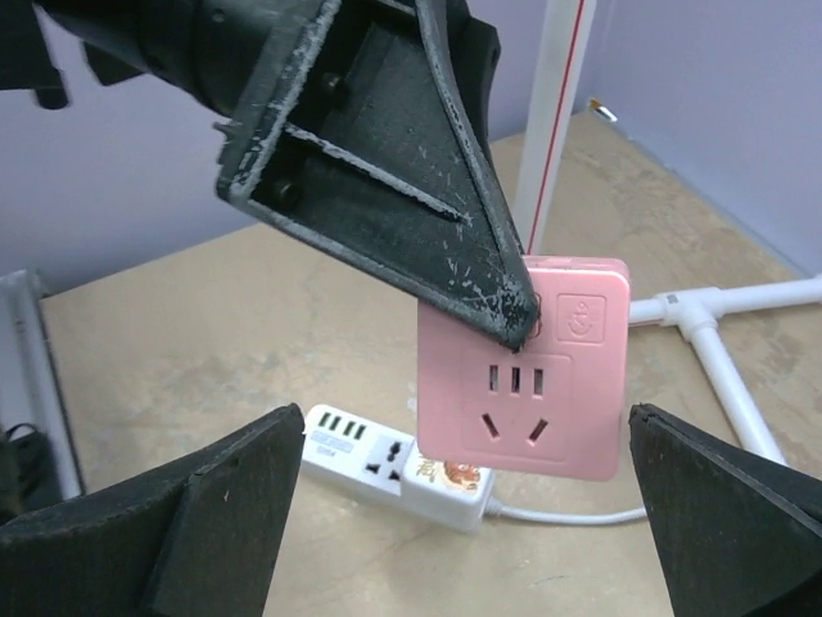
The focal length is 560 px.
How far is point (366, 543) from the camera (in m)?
0.420
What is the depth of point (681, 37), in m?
0.670
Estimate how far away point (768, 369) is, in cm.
54.2
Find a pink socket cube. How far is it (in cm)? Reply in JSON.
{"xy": [518, 410], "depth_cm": 15.5}
